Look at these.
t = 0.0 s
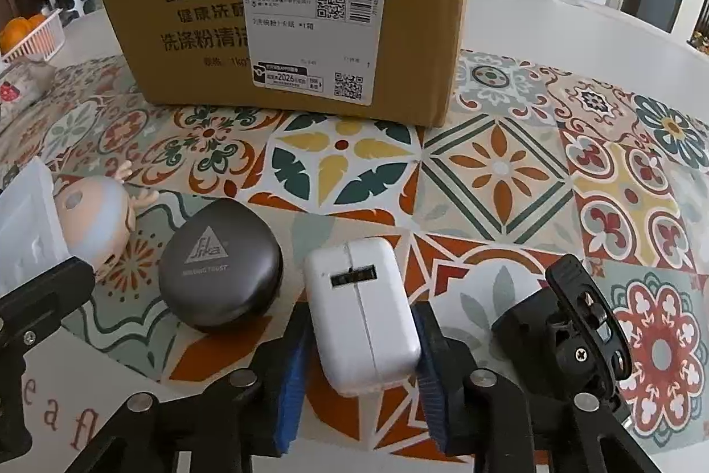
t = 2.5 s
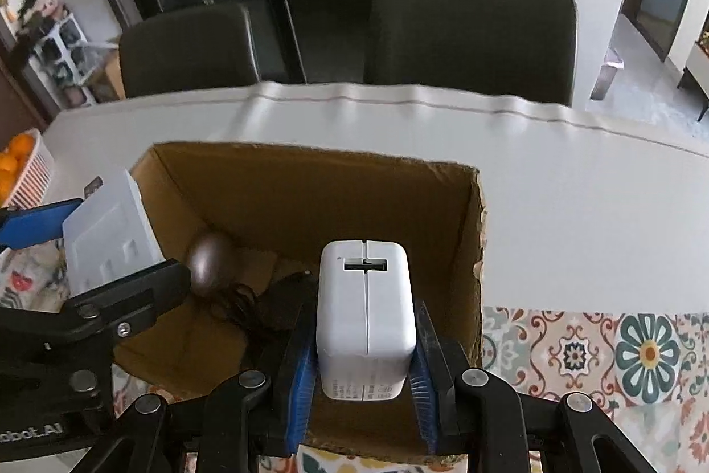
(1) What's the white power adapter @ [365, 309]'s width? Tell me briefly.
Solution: Something like 0.03 meters.
